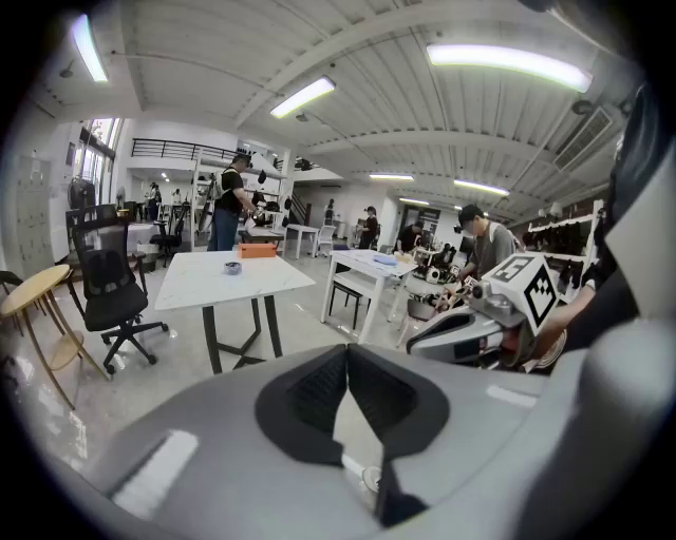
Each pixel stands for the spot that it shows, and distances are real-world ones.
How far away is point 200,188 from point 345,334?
379.0 centimetres

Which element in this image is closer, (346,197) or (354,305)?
(354,305)

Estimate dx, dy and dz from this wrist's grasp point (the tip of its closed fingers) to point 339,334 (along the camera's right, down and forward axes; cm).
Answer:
(-1.4, 60.2, 140.4)

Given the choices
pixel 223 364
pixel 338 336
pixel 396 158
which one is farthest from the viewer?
pixel 396 158

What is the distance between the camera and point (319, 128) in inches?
101.60

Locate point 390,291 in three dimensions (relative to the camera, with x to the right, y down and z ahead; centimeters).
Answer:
(92.9, 41.8, 286.2)

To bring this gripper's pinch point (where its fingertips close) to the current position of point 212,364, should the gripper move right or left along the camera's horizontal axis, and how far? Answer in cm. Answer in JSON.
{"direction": "left", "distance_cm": 69.2}

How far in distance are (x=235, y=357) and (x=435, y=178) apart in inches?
208.43

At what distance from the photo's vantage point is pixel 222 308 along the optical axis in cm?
144.4

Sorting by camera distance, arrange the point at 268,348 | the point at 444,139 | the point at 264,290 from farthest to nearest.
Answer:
1. the point at 444,139
2. the point at 268,348
3. the point at 264,290

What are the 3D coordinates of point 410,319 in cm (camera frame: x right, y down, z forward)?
(65.4, 46.6, 137.8)

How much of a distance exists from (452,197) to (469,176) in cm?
193.2

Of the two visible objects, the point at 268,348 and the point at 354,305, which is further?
the point at 354,305

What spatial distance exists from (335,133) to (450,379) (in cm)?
390.4

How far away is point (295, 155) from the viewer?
3.39m

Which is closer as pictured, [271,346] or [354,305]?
[271,346]

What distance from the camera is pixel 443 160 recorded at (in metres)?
2.64

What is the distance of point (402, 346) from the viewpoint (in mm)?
1471

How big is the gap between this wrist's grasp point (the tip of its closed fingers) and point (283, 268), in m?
0.90

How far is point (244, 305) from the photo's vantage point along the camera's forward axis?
1.61m

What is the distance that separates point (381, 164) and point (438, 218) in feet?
9.59

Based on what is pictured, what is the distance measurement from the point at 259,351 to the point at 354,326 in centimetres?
94.8

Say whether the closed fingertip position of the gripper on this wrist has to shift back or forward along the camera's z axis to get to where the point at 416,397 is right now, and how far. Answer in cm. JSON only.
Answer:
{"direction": "back", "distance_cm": 5.6}

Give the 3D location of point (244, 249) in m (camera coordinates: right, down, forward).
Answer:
(-0.626, -0.130, 0.946)

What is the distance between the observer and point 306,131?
275.0 cm

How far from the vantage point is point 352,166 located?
4336 millimetres

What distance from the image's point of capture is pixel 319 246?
4.38 metres
